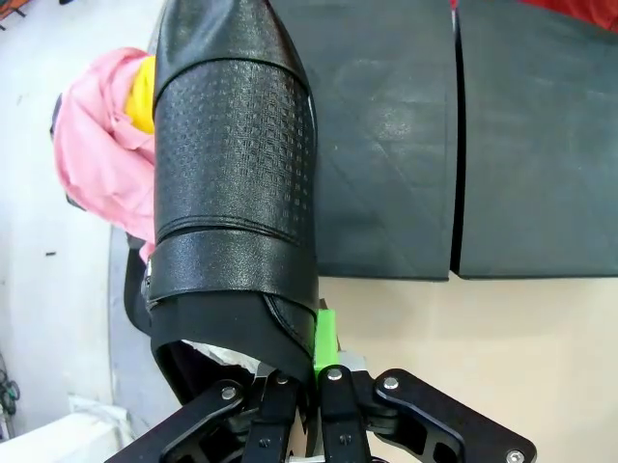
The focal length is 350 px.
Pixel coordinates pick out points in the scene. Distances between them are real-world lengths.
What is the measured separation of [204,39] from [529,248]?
286mm

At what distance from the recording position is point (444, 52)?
0.247 meters

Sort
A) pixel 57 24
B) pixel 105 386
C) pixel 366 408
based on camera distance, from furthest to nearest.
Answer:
pixel 57 24, pixel 105 386, pixel 366 408

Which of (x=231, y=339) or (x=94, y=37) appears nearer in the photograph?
(x=231, y=339)

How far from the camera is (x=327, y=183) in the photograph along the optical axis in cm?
27.9

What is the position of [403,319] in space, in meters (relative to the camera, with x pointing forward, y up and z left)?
(0.333, -0.083, -0.093)

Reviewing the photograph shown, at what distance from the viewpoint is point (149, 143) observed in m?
0.587

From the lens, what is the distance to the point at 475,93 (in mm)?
251

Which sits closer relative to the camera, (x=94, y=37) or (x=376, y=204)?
(x=376, y=204)

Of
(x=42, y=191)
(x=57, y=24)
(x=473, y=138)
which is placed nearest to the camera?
(x=473, y=138)

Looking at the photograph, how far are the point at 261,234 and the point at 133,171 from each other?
60.7 centimetres

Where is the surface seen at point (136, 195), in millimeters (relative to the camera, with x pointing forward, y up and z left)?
(652, 84, 351)

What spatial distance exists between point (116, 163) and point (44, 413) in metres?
1.842

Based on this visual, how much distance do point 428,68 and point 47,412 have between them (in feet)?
7.505

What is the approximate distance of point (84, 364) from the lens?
4.612 feet

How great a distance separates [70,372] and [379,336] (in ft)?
5.887

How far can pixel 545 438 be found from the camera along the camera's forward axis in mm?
295

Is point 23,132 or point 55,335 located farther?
point 23,132

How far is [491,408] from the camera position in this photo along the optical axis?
1.019ft

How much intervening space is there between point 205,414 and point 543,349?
1.204 ft

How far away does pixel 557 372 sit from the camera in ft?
0.994

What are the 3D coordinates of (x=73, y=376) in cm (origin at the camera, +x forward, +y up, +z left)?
(141.0, -71.9, 120.9)

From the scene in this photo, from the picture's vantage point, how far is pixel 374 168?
0.891 feet
